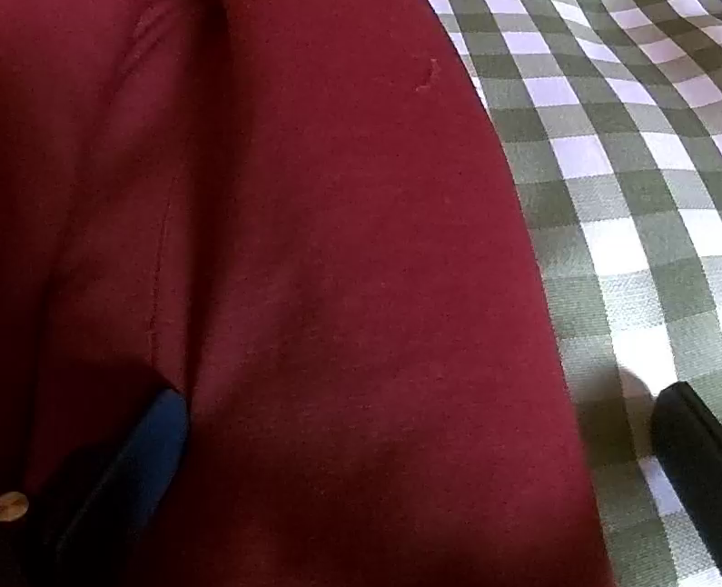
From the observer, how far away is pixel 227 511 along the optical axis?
0.313 ft

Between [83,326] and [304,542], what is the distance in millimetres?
73

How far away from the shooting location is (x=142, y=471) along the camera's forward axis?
0.091 metres

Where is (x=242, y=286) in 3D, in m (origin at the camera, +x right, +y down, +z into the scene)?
(-0.023, -0.001, 0.111)

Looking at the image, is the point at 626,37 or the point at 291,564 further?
the point at 626,37

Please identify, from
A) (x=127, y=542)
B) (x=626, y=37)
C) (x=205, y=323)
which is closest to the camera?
(x=127, y=542)

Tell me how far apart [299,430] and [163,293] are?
48mm

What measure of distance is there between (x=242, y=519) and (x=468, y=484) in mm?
40

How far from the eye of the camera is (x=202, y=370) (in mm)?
110

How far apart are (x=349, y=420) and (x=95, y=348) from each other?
6.5 centimetres

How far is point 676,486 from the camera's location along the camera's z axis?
9.6cm

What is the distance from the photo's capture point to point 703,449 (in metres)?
0.085

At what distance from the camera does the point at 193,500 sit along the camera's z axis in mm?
98

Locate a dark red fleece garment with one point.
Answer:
(255, 263)

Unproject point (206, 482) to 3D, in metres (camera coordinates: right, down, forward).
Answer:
(-0.029, 0.036, 0.099)

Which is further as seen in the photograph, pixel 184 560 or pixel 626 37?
pixel 626 37

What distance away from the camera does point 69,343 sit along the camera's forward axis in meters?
0.122

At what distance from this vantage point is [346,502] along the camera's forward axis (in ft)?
0.292
